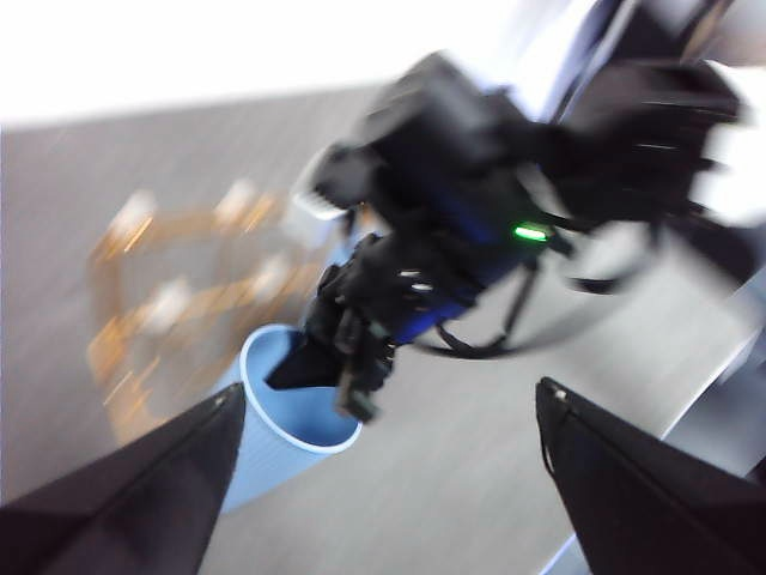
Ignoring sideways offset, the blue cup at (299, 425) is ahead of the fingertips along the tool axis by 9 in.
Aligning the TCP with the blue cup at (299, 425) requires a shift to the left.
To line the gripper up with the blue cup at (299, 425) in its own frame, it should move 3 in left and 6 in down.
